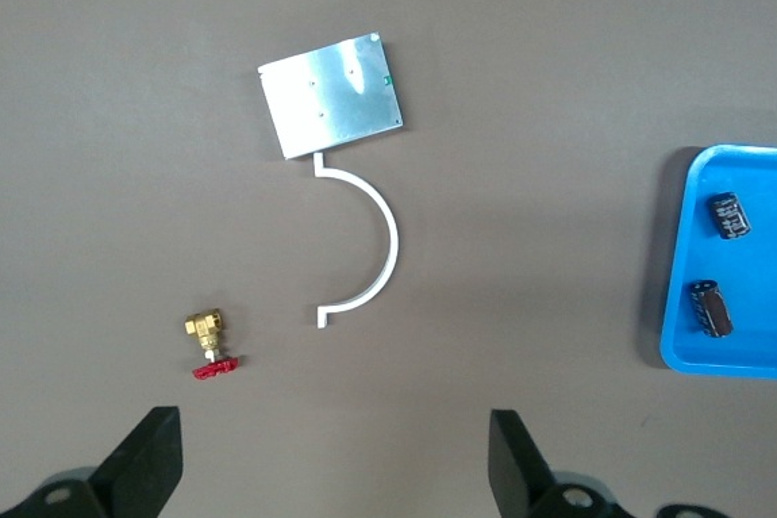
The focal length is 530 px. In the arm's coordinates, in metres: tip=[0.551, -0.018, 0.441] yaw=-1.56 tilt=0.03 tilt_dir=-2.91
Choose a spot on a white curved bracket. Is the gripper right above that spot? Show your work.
White curved bracket: at (323, 172)
Spot straight below the gripper: (356, 247)
Offset right in the picture ≈ -0.034 m
Offset up in the picture ≈ 0.086 m
Picture right, in the arm's axes = (cos(yaw), sin(yaw)) = (cos(-1.56), sin(-1.56)) = (0.011, -1.000)
Picture up, in the arm's axes = (-sin(yaw), cos(yaw)) = (1.000, 0.011)
Move = offset right × picture right + offset up × picture up = -0.034 × (0.011, -1.000) + 0.086 × (1.000, 0.011) = (0.086, 0.035) m
Goal = tip + move = (0.551, -0.018) + (0.086, 0.035) = (0.637, 0.017) m
Length of the move = √(0.086² + 0.035²) = 0.093 m
Lined up (within 0.02 m)? 0.093 ≥ 0.02, so no
